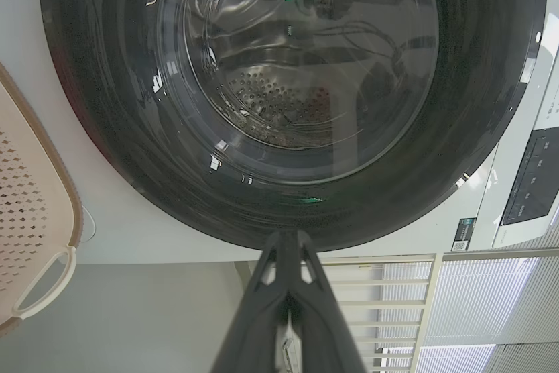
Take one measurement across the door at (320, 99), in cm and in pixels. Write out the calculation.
True span ≈ 48.8 cm
Endpoints: (68, 99), (520, 99)
Apparent span = 520 - 68 = 452 px
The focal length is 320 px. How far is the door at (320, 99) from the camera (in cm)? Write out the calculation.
Depth = focal length · true span / apparent span = 320 · 48.8 / 452 = 34.5 cm
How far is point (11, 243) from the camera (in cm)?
41.0
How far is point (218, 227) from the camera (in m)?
0.434
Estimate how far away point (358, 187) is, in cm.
41.4
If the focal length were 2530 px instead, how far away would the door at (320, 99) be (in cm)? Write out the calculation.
Depth = focal length · true span / apparent span = 2530 · 48.8 / 452 = 273.2 cm
